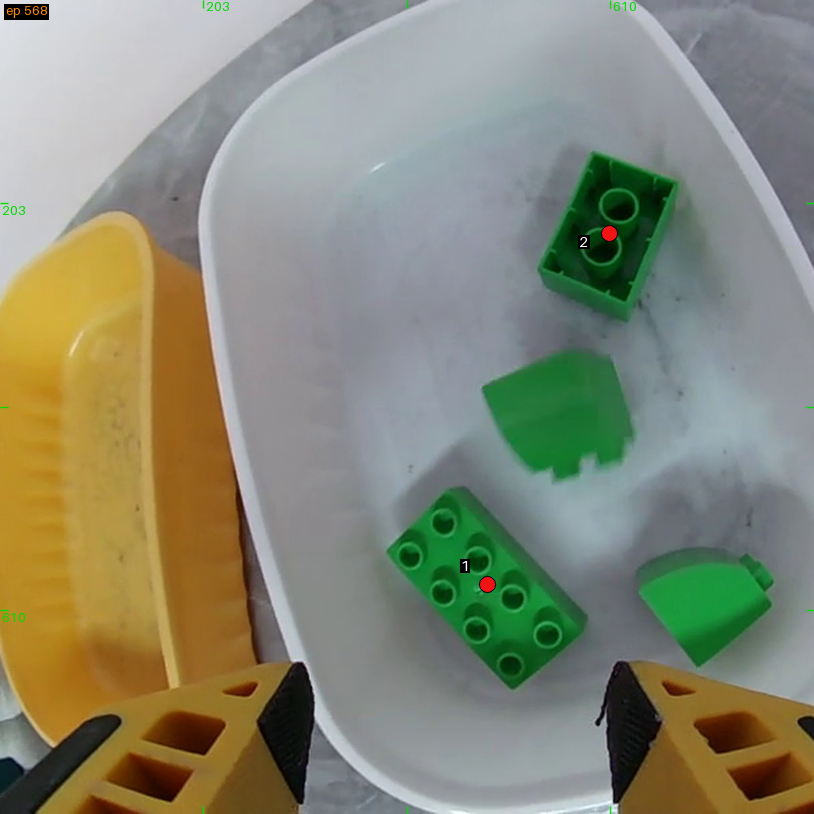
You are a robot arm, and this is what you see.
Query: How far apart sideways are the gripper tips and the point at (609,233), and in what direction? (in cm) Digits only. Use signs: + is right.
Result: 4.7
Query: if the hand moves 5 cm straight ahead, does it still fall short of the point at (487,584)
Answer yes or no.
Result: yes
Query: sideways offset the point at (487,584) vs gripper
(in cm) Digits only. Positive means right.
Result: 0.9
